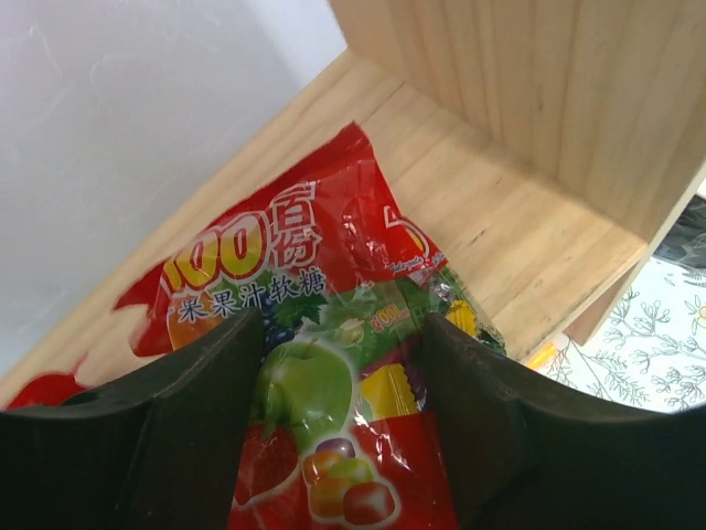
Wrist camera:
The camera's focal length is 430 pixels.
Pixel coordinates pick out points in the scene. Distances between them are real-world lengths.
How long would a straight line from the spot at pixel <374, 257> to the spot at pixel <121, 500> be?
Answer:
9.7 cm
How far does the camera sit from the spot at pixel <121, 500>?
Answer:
6.3 cm
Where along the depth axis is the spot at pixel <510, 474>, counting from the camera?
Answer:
7.1 cm
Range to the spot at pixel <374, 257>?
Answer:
14.2 cm
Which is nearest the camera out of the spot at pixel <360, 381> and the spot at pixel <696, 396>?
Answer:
the spot at pixel <360, 381>
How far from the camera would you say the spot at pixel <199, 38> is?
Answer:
35.3 cm
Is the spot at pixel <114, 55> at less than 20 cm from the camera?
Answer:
no
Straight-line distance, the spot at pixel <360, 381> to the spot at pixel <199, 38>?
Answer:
34.1 cm
